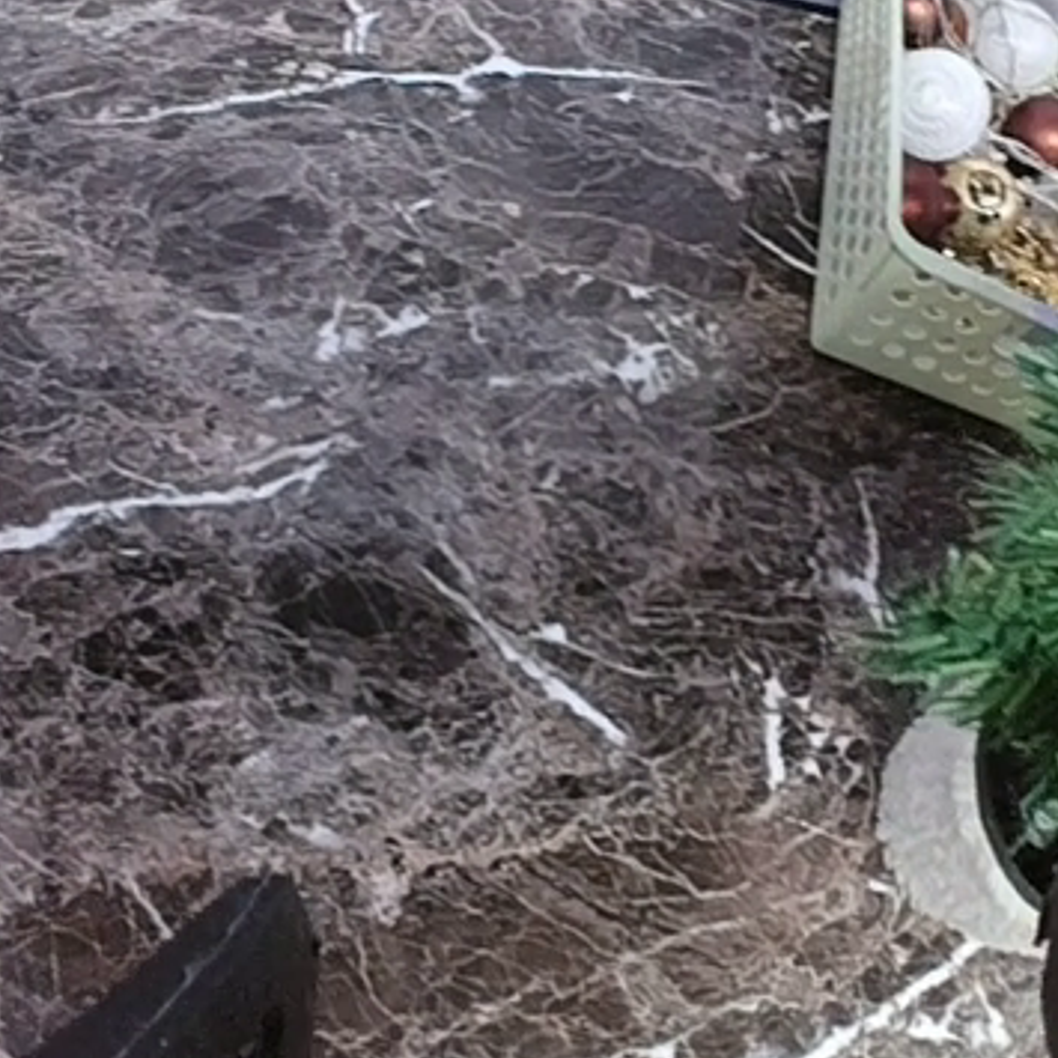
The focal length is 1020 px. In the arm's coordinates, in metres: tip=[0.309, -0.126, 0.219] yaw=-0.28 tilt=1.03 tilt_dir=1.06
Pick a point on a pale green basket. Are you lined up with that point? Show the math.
Pale green basket: pixel (904, 314)
Where the gripper would land if it went straight down: (417, 950)
Offset right in the picture: about 0.156 m
Offset up in the picture: about 0.226 m
Picture right, in the arm's axes = (cos(yaw), sin(yaw)) = (cos(-0.28), sin(-0.28)) = (0.961, -0.276)
Picture up, in the arm's axes = (-sin(yaw), cos(yaw)) = (0.276, 0.961)
Move = offset right * picture right + offset up * picture up = 0.156 * (0.961, -0.276) + 0.226 * (0.276, 0.961) = (0.212, 0.174) m
New position = tip + move = (0.309, -0.126) + (0.212, 0.174) = (0.521, 0.048) m
Distance to move = sqrt(0.212^2 + 0.174^2) = 0.274 m
Lined up (within 0.02 m)? 0.274 >= 0.02, so no
